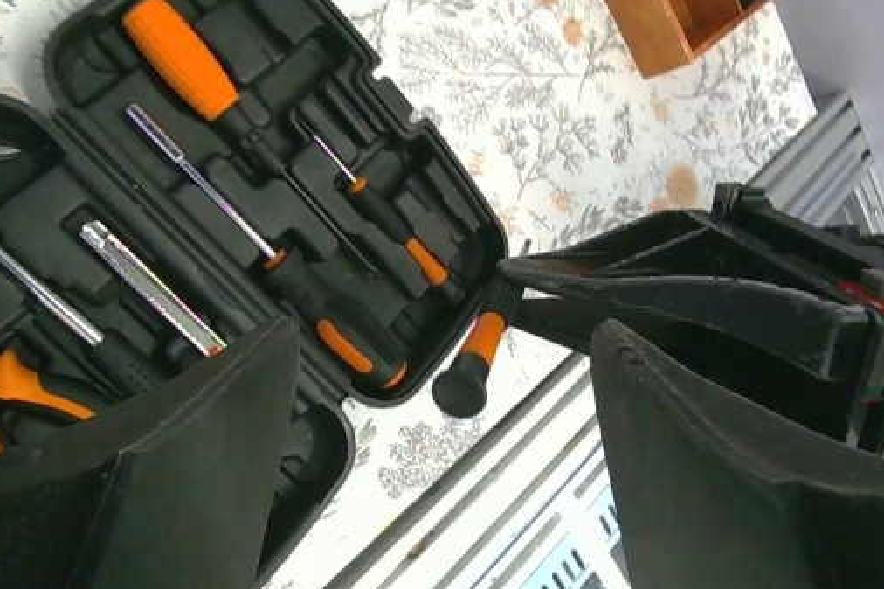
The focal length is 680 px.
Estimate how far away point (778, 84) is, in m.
0.67
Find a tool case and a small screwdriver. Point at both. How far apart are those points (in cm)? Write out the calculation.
Tool case: pixel (301, 65), depth ≈ 39.0 cm
Small screwdriver: pixel (352, 332), depth ≈ 36.2 cm
Offset across the image ≈ 15.3 cm
Depth offset = 39.0 - 36.2 = 2.8 cm
Straight-line distance = sqrt(offset across the image^2 + depth offset^2) = sqrt(15.3^2 + 2.8^2) = 15.6 cm
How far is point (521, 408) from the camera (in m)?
0.47
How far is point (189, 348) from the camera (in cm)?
33.0
